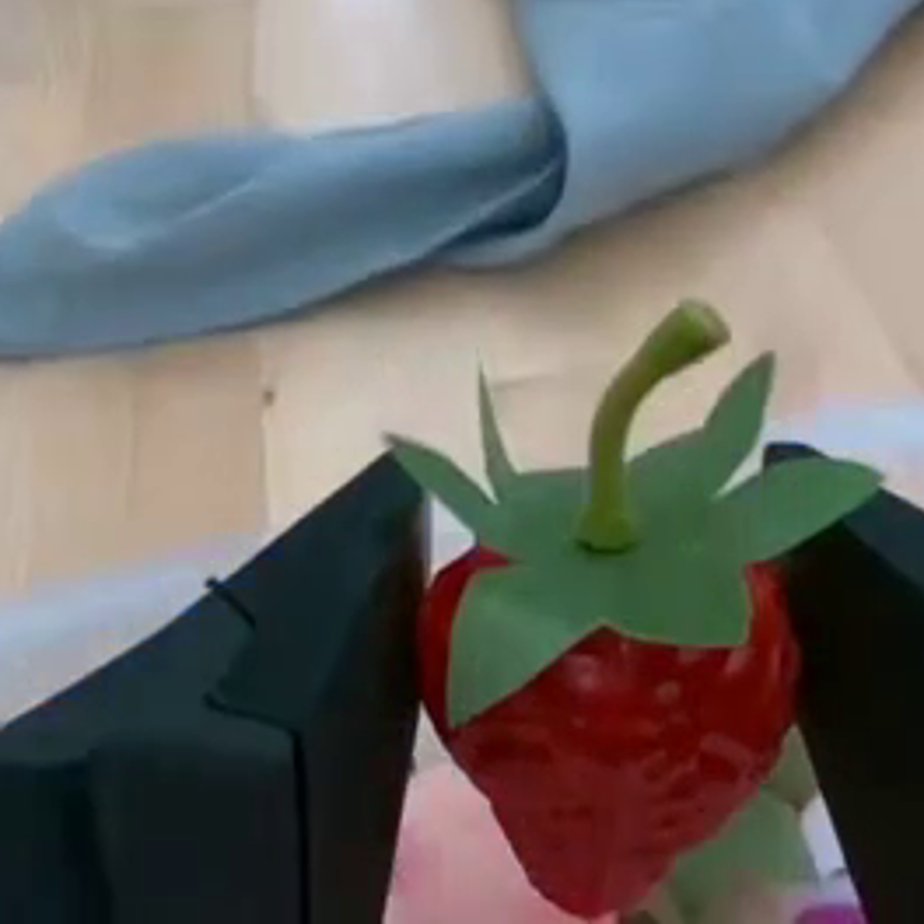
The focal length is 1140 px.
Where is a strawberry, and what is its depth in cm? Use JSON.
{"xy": [607, 649], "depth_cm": 8.2}
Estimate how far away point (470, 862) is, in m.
0.162
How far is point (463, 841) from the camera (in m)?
0.164
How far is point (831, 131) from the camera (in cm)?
31.4
